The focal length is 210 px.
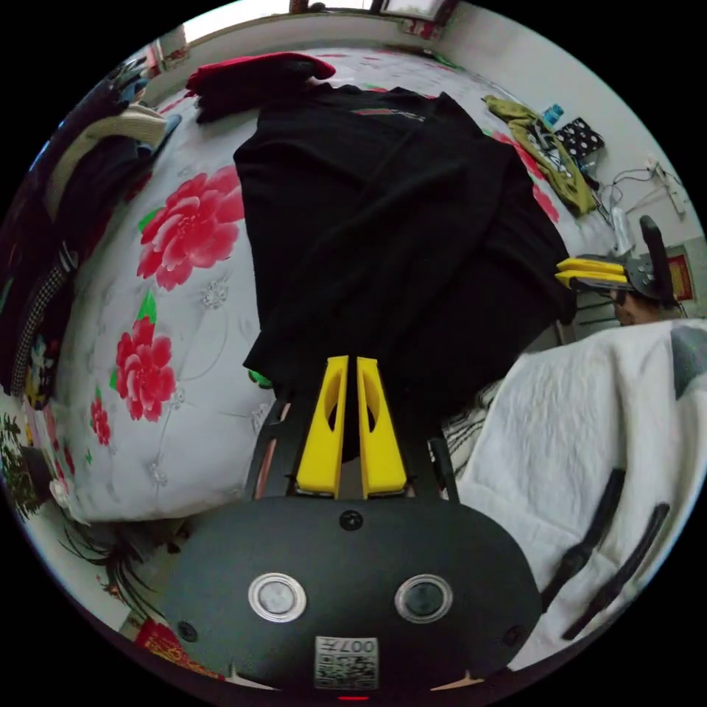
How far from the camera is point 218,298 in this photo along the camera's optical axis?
0.215m

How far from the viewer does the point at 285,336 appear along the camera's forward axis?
0.208m

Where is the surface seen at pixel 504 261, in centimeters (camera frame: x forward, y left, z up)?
(24.1, -21.9, 14.6)

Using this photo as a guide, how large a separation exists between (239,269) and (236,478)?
0.865ft

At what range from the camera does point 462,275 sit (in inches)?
9.33

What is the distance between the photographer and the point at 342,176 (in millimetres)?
219

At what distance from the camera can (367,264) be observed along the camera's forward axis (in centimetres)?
22.6

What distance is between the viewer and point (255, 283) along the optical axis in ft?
0.707

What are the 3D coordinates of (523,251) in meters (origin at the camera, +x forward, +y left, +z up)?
(0.242, -0.271, 0.176)

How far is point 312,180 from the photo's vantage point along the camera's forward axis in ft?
0.714

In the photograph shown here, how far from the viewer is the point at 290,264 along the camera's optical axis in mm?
219

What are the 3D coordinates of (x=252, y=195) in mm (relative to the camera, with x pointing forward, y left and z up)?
(214, 147, 231)

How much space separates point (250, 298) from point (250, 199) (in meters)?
0.153

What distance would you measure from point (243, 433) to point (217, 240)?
25.2cm

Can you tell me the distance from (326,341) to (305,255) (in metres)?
0.104

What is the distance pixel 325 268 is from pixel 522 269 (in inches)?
11.62

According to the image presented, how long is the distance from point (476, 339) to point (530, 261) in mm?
184

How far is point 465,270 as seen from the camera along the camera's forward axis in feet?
0.779
